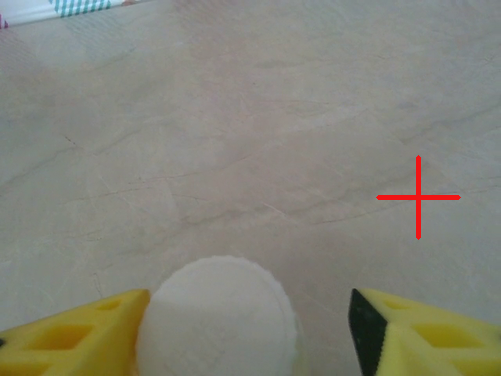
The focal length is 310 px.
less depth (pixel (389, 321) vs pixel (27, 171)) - Pixel (389, 321).
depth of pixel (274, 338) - 3 inches.
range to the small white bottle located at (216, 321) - 3 inches.
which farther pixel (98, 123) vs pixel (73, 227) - Pixel (98, 123).
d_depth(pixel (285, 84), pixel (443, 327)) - 7 inches.
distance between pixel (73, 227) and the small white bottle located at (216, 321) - 7 inches.
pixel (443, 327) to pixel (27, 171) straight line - 12 inches.
